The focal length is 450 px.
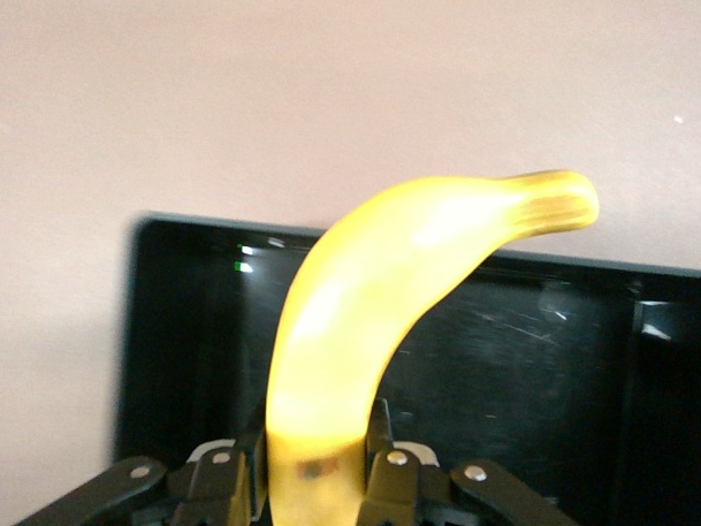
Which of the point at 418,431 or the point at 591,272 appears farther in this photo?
the point at 418,431

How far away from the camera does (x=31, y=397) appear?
33.9cm

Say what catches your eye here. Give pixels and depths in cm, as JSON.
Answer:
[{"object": "box", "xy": [184, 334], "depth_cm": 28.5}, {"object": "banana", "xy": [367, 322], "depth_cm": 12.8}]

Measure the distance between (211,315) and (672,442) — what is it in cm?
30.6

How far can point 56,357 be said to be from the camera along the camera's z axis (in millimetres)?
337

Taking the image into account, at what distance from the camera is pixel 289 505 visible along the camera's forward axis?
5.25 inches

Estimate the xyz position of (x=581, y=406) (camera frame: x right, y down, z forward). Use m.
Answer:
(0.160, 0.100, 0.306)

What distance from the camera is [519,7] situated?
0.310 m

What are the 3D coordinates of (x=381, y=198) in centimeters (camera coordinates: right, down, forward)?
(0.9, -1.9, 13.5)

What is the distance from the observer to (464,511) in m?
0.103

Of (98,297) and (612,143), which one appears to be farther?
(98,297)

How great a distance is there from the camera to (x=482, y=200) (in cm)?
12.8

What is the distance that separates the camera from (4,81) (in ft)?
1.107

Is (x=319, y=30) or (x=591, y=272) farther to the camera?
(x=319, y=30)

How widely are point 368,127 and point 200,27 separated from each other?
5.70 inches

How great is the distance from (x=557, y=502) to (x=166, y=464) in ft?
0.875

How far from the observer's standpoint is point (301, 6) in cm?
32.1

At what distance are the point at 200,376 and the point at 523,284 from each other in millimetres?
234
